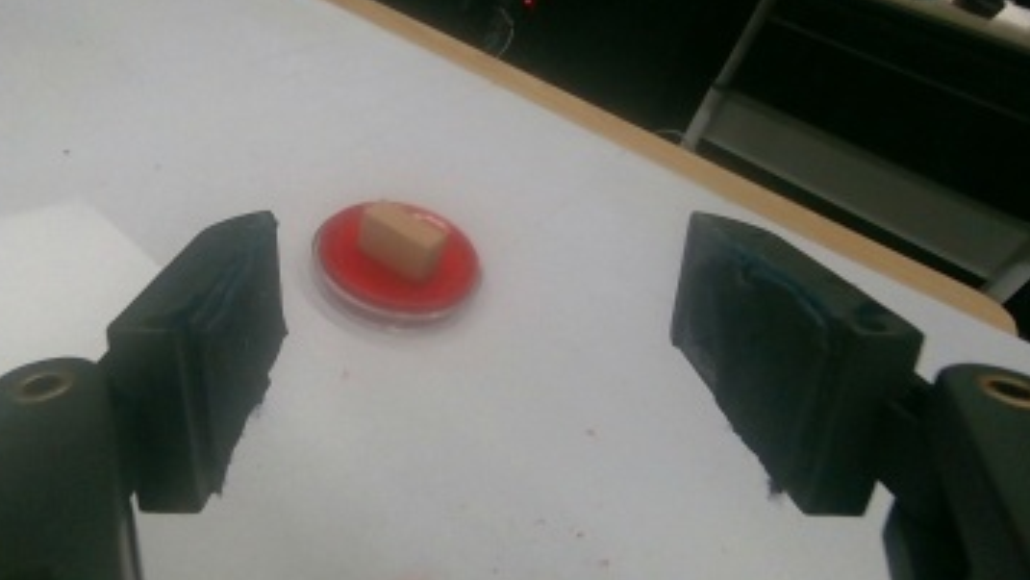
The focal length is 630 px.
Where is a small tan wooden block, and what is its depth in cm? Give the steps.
Pixel: (402, 240)
Endpoints: (362, 220), (438, 261)
Apparent size = sqrt((438 - 362)^2 + (261 - 220)^2) = 86 px
Actual size ≈ 3.8 cm
Distance = focal length * actual size / apparent size = 630 * 3.8 / 86 = 27.8 cm
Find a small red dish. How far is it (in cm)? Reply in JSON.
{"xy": [396, 301], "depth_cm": 26.6}
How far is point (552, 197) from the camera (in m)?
0.392
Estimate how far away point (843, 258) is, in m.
0.419
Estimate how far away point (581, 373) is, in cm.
27.8
